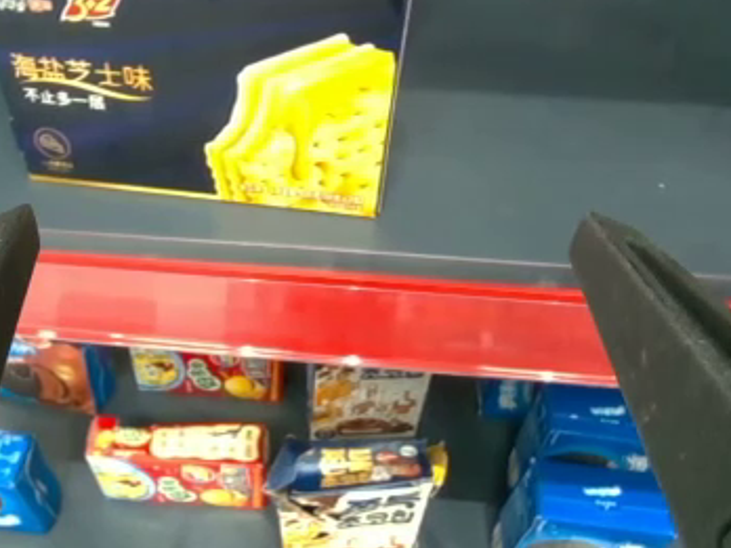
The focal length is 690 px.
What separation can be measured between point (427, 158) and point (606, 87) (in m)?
0.109

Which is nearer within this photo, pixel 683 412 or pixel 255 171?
pixel 683 412

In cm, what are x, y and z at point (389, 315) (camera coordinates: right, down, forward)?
(0.8, 1.6, 26.7)

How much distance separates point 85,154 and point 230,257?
0.237 feet

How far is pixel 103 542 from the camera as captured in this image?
1.728 ft

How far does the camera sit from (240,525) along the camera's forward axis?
548 millimetres

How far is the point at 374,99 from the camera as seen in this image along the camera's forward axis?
0.235 metres

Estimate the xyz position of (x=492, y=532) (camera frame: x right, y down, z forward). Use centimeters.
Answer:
(9.9, 20.7, 57.6)

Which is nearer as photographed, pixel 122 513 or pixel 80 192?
pixel 80 192

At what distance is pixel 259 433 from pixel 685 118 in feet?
1.147

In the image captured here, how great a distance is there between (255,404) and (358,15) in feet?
1.531

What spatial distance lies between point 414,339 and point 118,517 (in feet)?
1.280

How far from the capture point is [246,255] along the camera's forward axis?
0.261 m

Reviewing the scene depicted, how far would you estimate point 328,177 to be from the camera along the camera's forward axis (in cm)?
26.1

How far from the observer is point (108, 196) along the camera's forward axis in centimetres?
27.0

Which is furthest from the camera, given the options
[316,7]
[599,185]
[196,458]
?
[196,458]

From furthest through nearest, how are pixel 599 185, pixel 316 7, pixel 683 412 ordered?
pixel 599 185 > pixel 316 7 > pixel 683 412

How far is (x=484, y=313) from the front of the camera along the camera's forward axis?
0.268 metres

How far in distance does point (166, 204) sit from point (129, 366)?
405mm

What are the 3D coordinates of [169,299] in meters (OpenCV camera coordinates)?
(-0.076, 0.010, 0.260)

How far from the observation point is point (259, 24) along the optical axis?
218 millimetres

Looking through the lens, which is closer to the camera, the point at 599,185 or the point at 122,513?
the point at 599,185

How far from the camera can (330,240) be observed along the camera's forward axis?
0.266 meters
